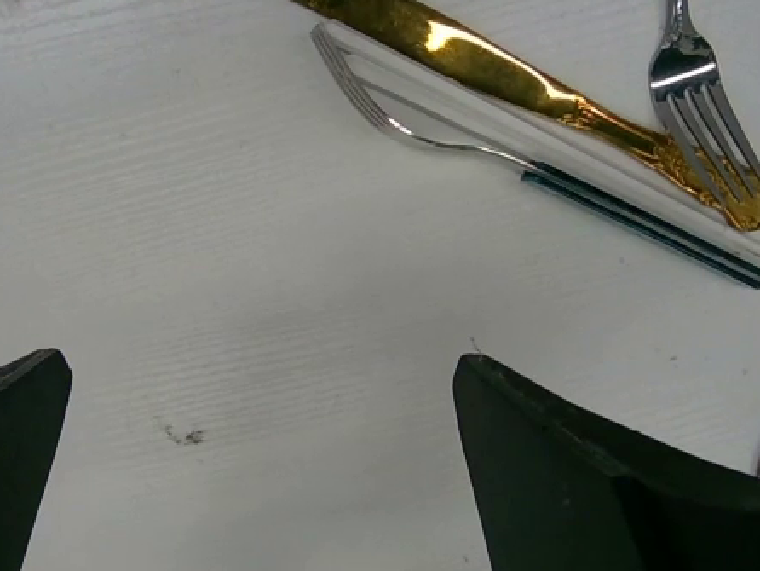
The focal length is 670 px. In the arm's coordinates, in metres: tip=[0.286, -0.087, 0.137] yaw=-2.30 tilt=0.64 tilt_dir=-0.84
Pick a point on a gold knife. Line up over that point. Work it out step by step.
Gold knife: pixel (394, 19)
Spot straight below the gripper: (245, 258)
Offset right in the image ≈ 0.056 m
Offset up in the image ≈ 0.090 m
Image right, in the arm's axes = (cos(yaw), sin(yaw)) = (cos(-2.30), sin(-2.30)) = (-0.666, -0.746)
Image up, in the arm's axes = (-sin(yaw), cos(yaw)) = (0.746, -0.666)
Move = offset right × image right + offset up × image up = 0.056 × (-0.666, -0.746) + 0.090 × (0.746, -0.666) = (0.030, -0.102) m
Target = tip + move = (0.286, -0.087) + (0.030, -0.102) = (0.316, -0.189) m
Distance to move = √(0.030² + (-0.102)²) = 0.106 m
Already lined up (within 0.02 m)? 0.106 ≥ 0.02, so no
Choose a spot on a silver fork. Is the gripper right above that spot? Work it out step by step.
Silver fork: pixel (692, 108)
Spot straight below the gripper: (245, 258)
Offset right in the image ≈ 0.176 m
Offset up in the image ≈ 0.059 m
Image right, in the arm's axes = (cos(yaw), sin(yaw)) = (cos(-2.30), sin(-2.30)) = (-0.666, -0.746)
Image up, in the arm's axes = (-sin(yaw), cos(yaw)) = (0.746, -0.666)
Move = offset right × image right + offset up × image up = 0.176 × (-0.666, -0.746) + 0.059 × (0.746, -0.666) = (-0.073, -0.171) m
Target = tip + move = (0.286, -0.087) + (-0.073, -0.171) = (0.213, -0.258) m
Distance to move = √((-0.073)² + (-0.171)²) = 0.186 m
Lined up (within 0.02 m)? 0.186 ≥ 0.02, so no
